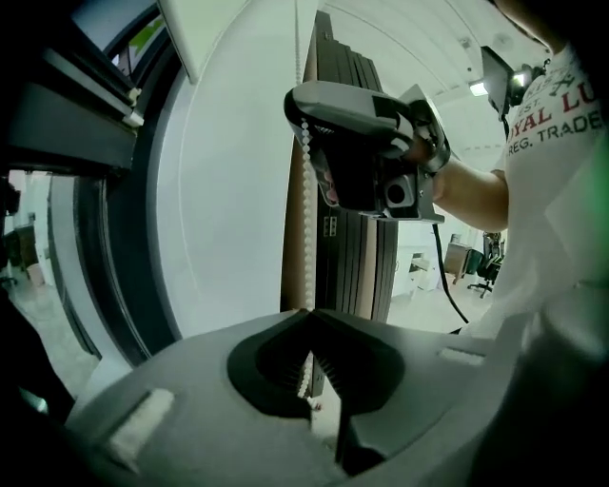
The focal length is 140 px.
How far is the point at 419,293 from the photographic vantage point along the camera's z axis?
64.13 inches

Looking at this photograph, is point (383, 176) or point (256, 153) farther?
point (256, 153)

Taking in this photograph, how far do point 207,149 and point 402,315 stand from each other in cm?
206.7

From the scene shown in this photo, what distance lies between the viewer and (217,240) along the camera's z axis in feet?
0.761

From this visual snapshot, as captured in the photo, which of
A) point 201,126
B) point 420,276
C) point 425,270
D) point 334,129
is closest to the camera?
point 334,129

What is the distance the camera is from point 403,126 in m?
0.088

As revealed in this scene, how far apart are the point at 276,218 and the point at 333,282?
0.272 m

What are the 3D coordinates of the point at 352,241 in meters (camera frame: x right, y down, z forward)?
(0.155, -0.003, 0.467)

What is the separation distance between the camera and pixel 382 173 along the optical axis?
0.126m

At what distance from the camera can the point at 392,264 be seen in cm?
58.6

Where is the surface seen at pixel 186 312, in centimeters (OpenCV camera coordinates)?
(-25.0, 14.8, 23.2)

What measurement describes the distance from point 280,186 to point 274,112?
0.483 ft

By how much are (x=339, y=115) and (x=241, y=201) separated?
206 millimetres

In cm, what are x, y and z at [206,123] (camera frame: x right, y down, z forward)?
(-17.6, -21.1, 18.0)

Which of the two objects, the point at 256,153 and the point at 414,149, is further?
the point at 256,153

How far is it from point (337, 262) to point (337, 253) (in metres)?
0.030

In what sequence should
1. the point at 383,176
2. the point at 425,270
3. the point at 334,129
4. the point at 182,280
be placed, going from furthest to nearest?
1. the point at 425,270
2. the point at 182,280
3. the point at 383,176
4. the point at 334,129

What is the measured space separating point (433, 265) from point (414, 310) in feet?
2.232

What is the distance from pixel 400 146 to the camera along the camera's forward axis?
0.098 m

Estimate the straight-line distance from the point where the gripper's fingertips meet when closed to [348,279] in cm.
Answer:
39.3

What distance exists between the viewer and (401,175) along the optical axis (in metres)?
0.113

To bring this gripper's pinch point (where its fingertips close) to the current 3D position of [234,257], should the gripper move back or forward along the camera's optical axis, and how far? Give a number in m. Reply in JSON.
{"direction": "forward", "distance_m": 0.135}

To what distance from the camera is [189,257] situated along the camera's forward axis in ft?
0.731

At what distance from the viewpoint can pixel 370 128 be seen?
0.087 meters

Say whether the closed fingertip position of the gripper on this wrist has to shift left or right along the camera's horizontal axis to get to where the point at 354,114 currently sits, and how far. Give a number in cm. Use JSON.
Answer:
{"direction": "right", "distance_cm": 2.7}

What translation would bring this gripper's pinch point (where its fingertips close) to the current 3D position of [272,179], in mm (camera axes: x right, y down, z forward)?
(-69, -167, 133)
